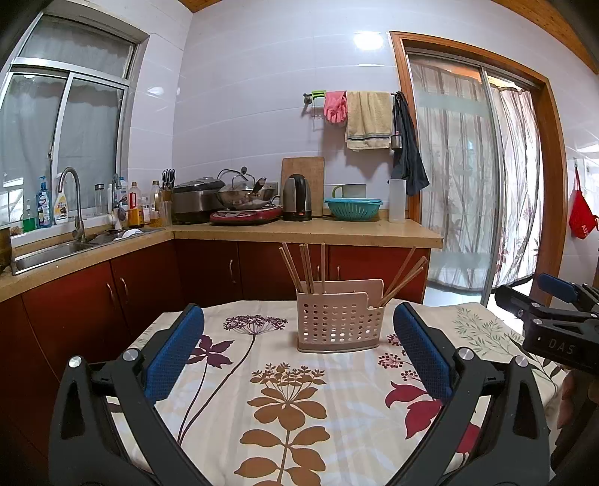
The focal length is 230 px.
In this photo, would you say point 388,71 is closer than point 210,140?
Yes

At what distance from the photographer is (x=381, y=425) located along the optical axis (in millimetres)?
252

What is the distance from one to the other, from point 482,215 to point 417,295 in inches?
42.08

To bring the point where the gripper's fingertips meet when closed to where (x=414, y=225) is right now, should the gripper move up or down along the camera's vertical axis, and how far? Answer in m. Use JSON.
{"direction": "up", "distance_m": 0.106}

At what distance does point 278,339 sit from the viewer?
1.664ft

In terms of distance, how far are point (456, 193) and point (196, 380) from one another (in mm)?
1707

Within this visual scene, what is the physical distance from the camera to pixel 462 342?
410mm

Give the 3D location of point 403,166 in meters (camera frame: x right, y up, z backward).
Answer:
(0.547, 0.392, -1.084)

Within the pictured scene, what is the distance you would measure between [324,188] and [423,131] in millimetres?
848

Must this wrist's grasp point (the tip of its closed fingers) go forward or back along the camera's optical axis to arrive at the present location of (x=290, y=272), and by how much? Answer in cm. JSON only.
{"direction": "forward", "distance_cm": 28.1}

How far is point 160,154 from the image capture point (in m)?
1.43

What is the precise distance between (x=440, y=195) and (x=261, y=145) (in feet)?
4.05

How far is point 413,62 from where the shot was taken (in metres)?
1.19

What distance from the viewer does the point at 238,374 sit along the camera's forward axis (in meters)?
0.38

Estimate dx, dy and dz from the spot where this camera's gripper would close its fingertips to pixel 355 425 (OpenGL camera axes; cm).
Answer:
(8.5, -24.5, -13.0)

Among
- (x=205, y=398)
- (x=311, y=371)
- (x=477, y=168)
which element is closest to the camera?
(x=205, y=398)

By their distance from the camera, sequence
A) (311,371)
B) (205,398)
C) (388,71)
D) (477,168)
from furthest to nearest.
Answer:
(477,168) → (388,71) → (311,371) → (205,398)

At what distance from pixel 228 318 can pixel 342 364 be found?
0.34 metres

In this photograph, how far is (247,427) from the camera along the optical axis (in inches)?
10.23

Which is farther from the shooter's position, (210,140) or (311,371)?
(210,140)

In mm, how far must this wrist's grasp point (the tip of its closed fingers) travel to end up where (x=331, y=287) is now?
363

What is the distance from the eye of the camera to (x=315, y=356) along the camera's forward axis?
444mm

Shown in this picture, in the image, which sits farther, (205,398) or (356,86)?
(356,86)

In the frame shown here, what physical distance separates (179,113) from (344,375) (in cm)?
198.4

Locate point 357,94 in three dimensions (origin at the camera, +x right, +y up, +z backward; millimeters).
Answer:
(326, 822, -1073)

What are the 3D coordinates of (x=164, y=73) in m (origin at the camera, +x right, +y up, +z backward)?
(-1.083, 1.349, -1.235)

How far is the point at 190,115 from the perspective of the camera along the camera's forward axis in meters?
1.45
